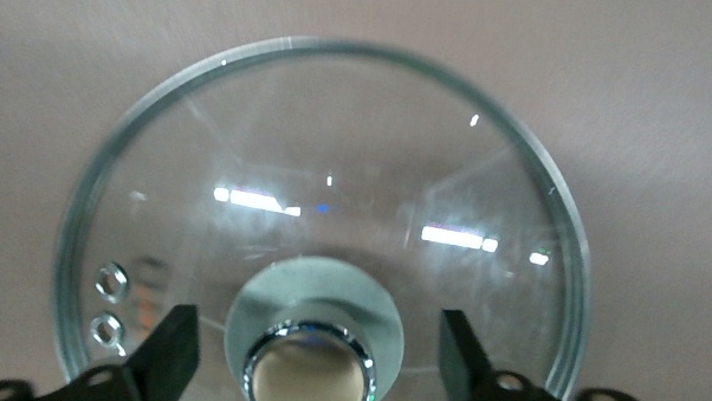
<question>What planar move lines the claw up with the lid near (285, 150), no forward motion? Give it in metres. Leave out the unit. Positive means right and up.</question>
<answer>-0.018, 0.064</answer>
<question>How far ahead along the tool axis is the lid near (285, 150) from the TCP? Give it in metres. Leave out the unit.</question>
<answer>0.049</answer>
